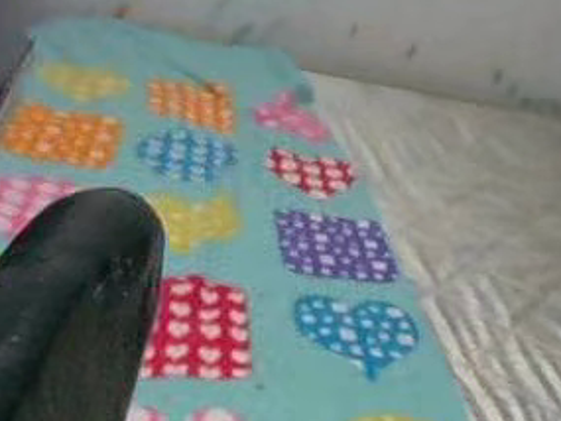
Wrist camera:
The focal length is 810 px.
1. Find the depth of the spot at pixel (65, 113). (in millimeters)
~1010 mm.
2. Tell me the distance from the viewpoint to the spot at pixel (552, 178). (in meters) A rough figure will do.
~1.21 m.
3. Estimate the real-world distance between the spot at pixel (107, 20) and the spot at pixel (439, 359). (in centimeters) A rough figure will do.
~85 cm.
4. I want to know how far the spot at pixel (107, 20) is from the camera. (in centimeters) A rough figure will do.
~132 cm.
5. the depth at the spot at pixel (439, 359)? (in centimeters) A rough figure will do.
~74 cm.
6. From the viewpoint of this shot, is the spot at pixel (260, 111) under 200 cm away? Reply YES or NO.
YES.
